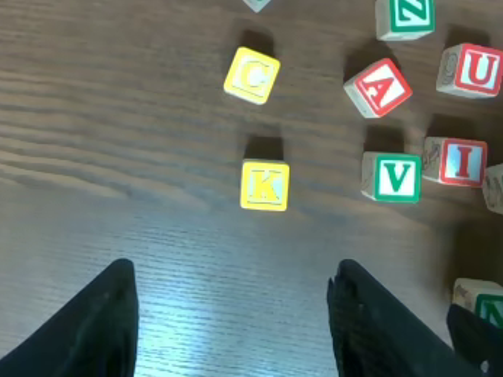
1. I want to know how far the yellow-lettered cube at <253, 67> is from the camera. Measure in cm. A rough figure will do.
31
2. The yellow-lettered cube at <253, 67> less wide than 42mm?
Yes.
